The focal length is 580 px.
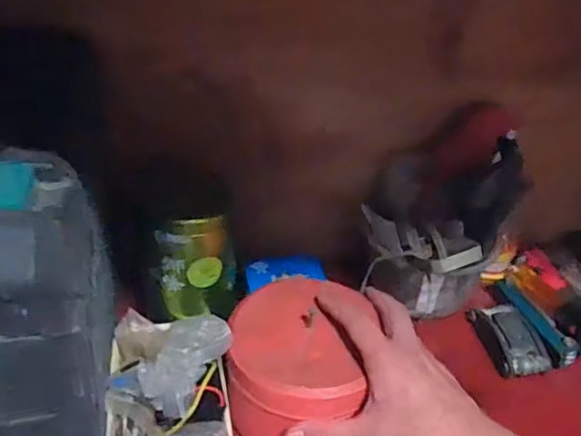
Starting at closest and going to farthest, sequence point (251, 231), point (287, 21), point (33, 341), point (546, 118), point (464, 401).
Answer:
point (33, 341), point (464, 401), point (287, 21), point (251, 231), point (546, 118)

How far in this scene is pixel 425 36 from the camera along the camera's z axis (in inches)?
20.26

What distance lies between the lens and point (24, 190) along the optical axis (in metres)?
0.27

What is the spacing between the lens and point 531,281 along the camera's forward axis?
0.61 metres

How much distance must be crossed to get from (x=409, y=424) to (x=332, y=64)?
32.5cm

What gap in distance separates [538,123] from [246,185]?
427 mm

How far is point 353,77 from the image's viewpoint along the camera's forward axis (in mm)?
541

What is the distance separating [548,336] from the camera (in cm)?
52.8

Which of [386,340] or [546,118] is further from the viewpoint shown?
[546,118]

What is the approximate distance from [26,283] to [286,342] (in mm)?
230

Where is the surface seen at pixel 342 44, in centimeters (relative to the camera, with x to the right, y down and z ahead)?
(4.8, -15.9, 52.8)

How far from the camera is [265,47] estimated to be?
0.53 meters

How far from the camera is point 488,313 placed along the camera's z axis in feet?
1.82

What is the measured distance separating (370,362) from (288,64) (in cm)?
28.3

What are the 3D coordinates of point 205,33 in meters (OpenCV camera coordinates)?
(-0.074, -0.162, 0.510)

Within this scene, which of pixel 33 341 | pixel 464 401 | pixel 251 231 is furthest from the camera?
pixel 251 231

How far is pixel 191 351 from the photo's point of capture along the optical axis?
40.9cm

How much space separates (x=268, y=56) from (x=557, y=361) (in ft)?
1.26

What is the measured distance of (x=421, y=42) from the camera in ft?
1.69

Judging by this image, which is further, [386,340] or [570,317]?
[570,317]

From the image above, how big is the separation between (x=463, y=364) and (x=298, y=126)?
11.06 inches

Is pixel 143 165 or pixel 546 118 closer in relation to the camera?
pixel 143 165

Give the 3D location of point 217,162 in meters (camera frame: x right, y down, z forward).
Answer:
(-0.069, -0.053, 0.550)
